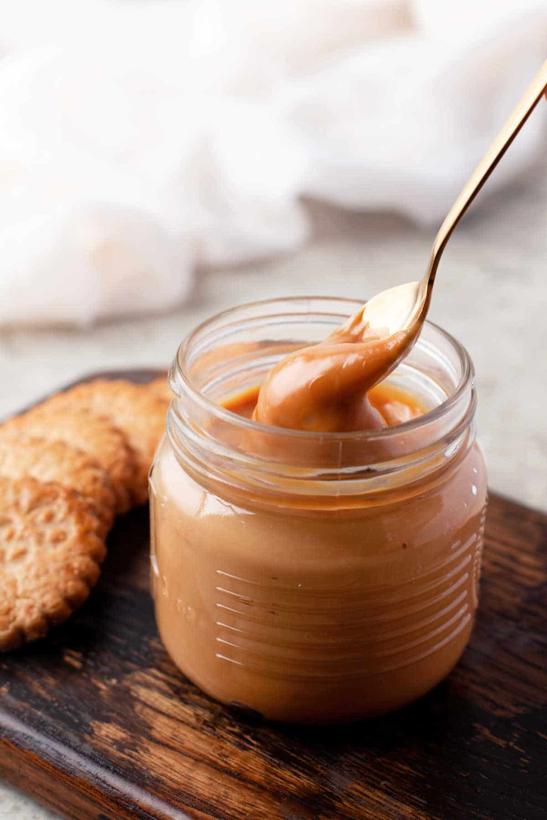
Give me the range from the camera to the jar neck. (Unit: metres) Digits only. 0.298
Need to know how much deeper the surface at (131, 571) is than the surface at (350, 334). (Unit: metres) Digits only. 0.057
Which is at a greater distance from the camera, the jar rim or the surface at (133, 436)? surface at (133, 436)
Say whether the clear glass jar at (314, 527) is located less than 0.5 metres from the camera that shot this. yes
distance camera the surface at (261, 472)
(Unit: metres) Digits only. 0.302
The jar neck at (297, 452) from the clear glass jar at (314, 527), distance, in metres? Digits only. 0.018
